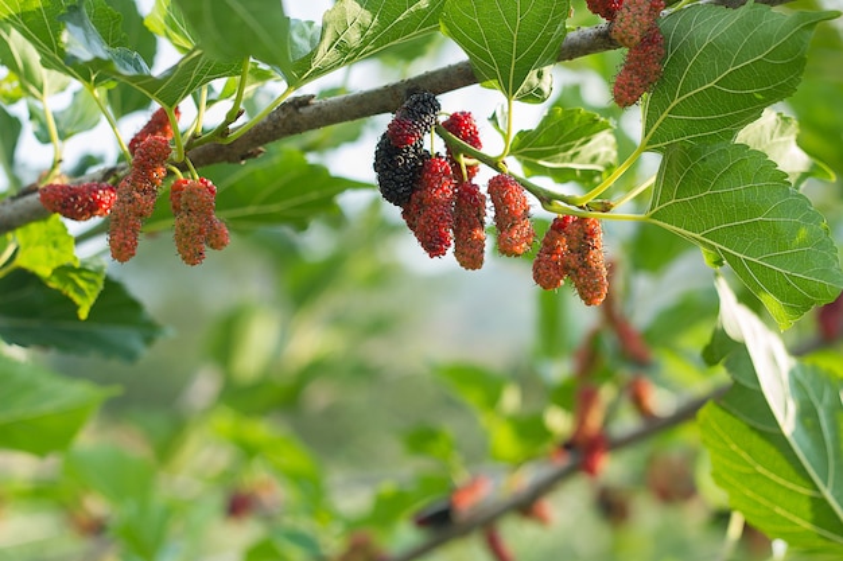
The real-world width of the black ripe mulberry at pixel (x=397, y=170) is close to 0.5 in.
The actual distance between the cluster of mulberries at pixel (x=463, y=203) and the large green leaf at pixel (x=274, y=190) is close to 4.4 in.
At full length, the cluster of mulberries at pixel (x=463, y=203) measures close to 2.5 in.
